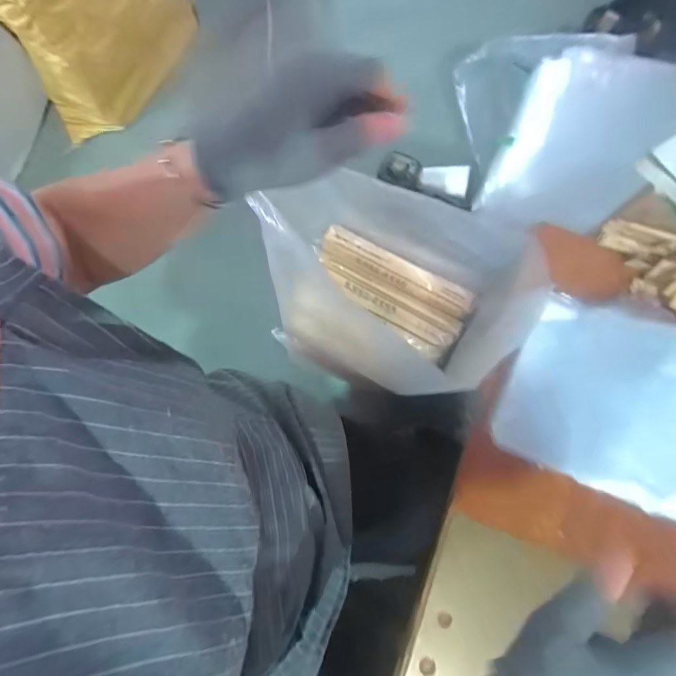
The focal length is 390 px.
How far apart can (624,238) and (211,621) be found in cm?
55.7

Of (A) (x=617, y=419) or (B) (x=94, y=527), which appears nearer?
(B) (x=94, y=527)

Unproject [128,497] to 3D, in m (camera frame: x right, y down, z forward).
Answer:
(-0.108, 0.082, 0.202)

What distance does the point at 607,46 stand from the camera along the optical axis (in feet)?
2.426

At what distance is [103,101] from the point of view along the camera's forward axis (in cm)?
107.3

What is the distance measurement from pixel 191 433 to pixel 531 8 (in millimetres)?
2087

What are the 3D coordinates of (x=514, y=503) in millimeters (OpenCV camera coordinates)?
(197, 185, 432)

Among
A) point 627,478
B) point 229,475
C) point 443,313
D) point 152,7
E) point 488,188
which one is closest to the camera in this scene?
point 229,475

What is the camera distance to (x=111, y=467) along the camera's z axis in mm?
200

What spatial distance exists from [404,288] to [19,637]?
49.6 cm

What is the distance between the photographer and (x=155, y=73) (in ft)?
4.022

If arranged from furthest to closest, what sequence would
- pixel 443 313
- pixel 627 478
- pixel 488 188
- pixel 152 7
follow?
pixel 152 7
pixel 488 188
pixel 443 313
pixel 627 478

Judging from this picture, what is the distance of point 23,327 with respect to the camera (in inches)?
7.67

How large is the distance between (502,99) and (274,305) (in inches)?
31.00

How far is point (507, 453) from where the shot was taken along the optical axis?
43.7cm

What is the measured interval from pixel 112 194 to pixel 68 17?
3.140ft

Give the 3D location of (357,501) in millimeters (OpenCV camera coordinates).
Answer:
(31, 253, 601)

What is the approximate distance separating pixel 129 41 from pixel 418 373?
1253 mm

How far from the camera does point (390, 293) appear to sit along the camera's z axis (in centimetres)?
55.6

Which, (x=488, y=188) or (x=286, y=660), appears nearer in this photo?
(x=286, y=660)

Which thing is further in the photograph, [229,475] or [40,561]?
[229,475]

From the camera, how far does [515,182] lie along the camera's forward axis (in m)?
0.752

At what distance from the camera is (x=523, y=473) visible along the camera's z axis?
0.430 metres
